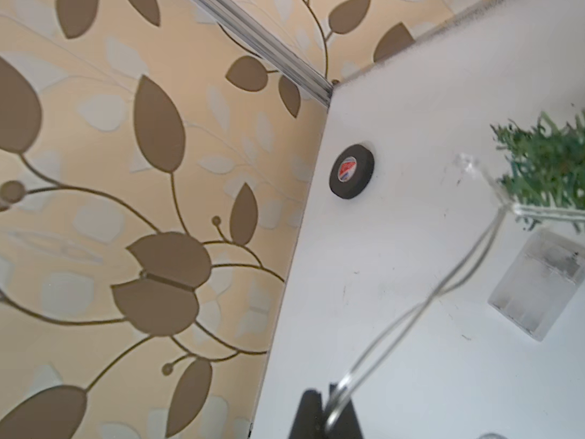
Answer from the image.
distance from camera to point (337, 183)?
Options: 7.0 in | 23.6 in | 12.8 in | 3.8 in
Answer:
23.6 in
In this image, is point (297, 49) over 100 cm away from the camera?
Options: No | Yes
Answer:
No
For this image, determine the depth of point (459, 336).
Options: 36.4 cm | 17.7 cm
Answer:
36.4 cm
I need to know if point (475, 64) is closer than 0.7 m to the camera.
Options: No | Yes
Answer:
Yes
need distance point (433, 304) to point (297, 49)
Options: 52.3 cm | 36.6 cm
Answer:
52.3 cm
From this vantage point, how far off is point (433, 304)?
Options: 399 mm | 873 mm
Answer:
399 mm
